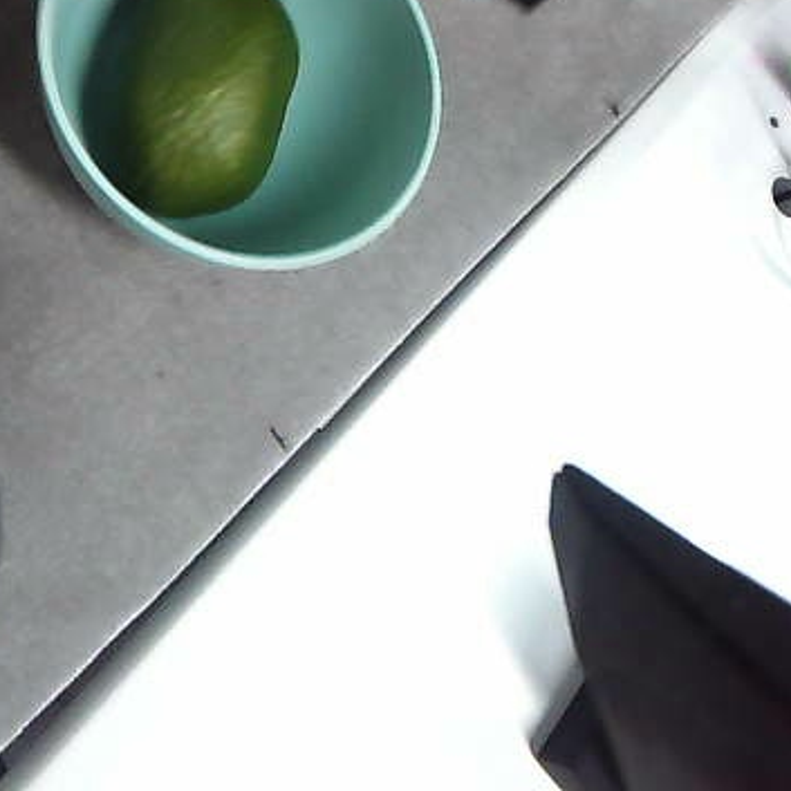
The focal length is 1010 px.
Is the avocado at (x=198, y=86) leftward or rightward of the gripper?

left

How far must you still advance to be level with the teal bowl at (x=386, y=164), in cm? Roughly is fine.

approximately 21 cm

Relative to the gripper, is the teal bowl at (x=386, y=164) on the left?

no

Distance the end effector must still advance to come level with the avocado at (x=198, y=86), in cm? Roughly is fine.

approximately 19 cm

